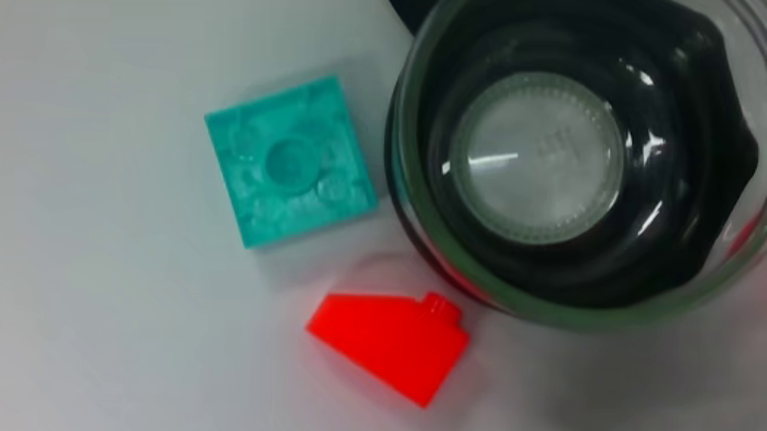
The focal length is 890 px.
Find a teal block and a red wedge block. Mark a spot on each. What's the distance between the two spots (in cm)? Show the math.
Teal block: pixel (291, 161), depth ≈ 20.9 cm
Red wedge block: pixel (393, 342), depth ≈ 20.4 cm
Difference across the image ≈ 4.8 cm
Depth difference = 20.9 - 20.4 = 0.5 cm
Total distance = sqrt(difference across the image^2 + depth difference^2) = sqrt(4.8^2 + 0.5^2) = 4.8 cm
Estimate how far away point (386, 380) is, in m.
0.204
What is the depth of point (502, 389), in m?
0.210
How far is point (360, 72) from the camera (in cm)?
21.5
